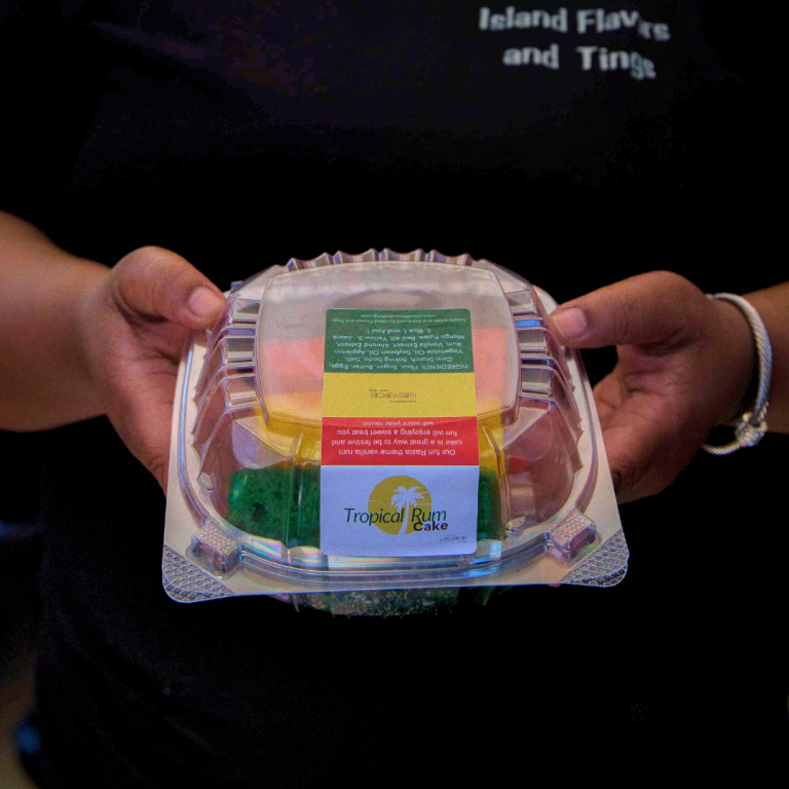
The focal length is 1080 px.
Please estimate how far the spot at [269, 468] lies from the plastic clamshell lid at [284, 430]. 1.4 cm
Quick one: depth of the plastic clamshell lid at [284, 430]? 36.1 cm
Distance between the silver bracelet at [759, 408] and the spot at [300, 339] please 19.3 cm
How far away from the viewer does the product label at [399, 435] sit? 34.9 cm
